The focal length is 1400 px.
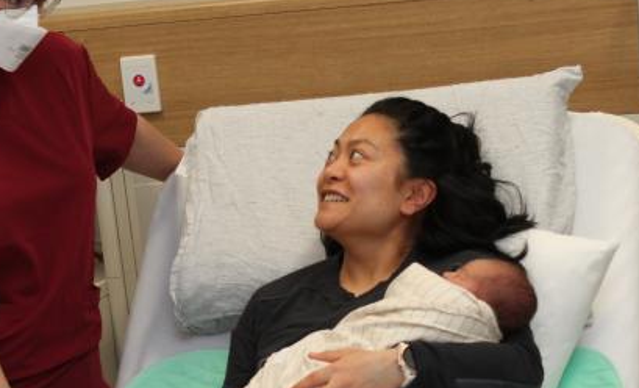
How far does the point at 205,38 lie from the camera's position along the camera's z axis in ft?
9.21

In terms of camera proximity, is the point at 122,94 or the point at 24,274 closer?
the point at 24,274

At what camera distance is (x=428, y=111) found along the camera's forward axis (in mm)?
2220

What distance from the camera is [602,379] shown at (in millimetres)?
2057

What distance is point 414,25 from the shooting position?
2739 millimetres

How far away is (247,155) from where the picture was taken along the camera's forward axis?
238cm

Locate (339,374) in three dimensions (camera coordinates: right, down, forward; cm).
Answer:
(3, 24, 186)

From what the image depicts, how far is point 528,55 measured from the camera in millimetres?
2724

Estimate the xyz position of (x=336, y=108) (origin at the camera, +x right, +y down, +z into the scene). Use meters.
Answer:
(0.03, -0.14, 2.39)

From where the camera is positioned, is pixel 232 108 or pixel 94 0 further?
pixel 94 0

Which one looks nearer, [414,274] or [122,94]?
[414,274]

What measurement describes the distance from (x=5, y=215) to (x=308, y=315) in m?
0.48

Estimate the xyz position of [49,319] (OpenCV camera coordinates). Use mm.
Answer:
(-417, 194, 2153)

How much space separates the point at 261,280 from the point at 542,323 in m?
0.47

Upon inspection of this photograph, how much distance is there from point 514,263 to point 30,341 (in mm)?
741

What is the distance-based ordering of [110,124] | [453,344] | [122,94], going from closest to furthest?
[453,344]
[110,124]
[122,94]

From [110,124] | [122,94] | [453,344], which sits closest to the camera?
[453,344]

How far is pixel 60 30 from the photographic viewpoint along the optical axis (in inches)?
111

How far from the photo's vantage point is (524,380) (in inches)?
76.2

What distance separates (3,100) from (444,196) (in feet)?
2.26

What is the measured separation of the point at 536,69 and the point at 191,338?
876 mm

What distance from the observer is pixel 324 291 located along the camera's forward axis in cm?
219

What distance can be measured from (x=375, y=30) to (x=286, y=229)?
606 mm
